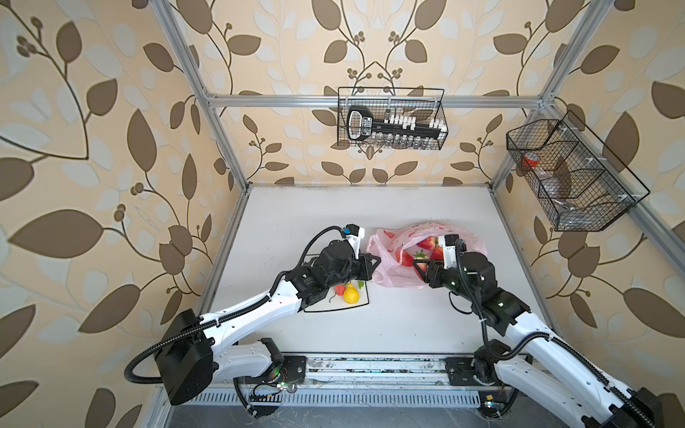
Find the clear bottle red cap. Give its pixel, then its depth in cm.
(559, 191), 81.3 cm
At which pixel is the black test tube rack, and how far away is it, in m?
(394, 130), 0.866 m
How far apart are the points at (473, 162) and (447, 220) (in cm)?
29.7
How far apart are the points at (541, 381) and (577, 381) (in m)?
0.127
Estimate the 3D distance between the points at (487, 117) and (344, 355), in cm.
98.2
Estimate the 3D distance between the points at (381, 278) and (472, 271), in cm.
25.5
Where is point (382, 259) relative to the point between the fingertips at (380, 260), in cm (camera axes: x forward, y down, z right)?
0.9, -0.3, 0.9
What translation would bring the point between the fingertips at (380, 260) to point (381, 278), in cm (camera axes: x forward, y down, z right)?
-0.8, 5.1, 0.3
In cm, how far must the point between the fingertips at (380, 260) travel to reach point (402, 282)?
13.8
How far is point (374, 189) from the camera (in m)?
1.232
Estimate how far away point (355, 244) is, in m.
0.695
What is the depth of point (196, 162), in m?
0.904
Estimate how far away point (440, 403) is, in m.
0.706
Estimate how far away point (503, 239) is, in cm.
105.2
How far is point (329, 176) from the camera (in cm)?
123.1
